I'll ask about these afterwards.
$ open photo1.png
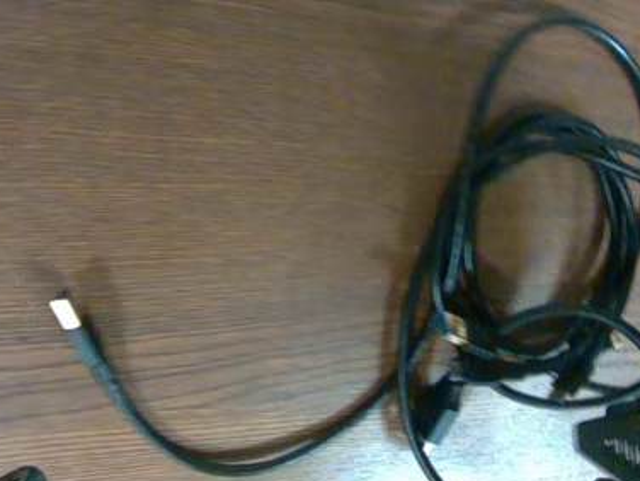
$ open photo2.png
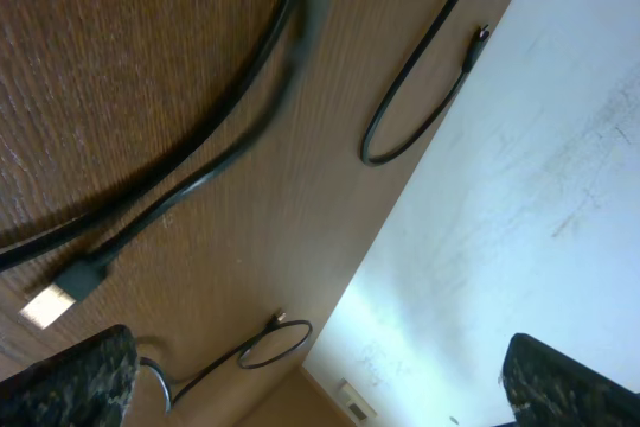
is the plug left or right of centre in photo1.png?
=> right
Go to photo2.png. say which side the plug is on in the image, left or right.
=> left
